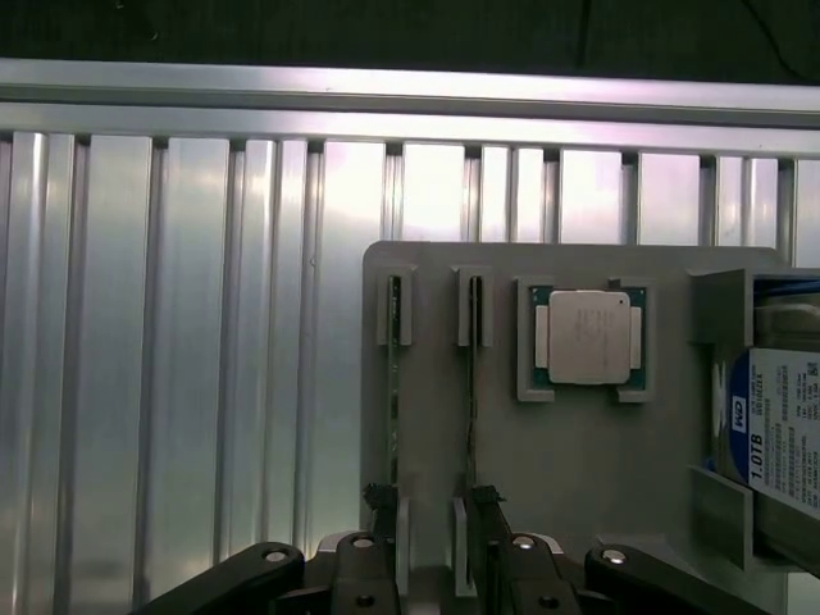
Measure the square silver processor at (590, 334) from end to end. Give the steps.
Real size: about 4.2 cm
Edges: (590, 291), (590, 383)
Size in the image = 383 - 291 = 92 px
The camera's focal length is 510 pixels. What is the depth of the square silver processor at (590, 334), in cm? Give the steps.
Distance = focal length * real size / size in the image = 510 * 4.2 / 92 = 23.3 cm
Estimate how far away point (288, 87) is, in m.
0.256
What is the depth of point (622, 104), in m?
0.255
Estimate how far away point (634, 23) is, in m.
1.135
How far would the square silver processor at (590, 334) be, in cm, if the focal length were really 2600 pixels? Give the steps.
Distance = focal length * real size / size in the image = 2600 * 4.2 / 92 = 118.7 cm
